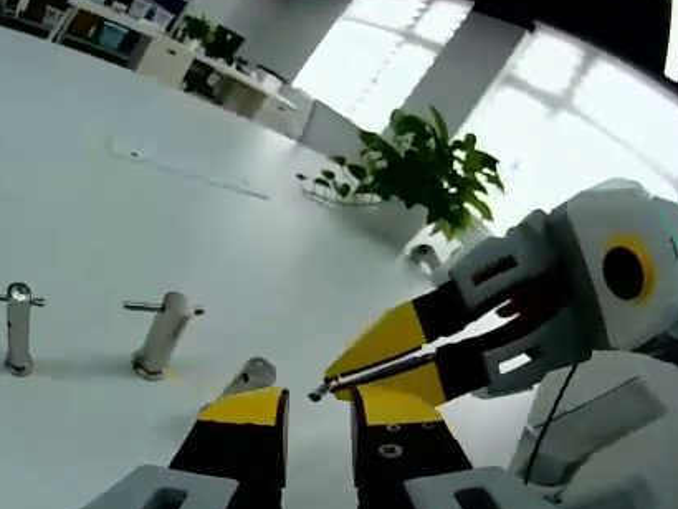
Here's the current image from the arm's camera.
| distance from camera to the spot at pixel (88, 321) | 19cm |
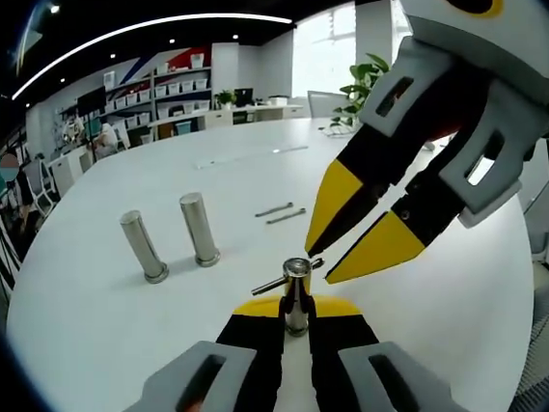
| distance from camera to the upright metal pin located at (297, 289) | 9cm |
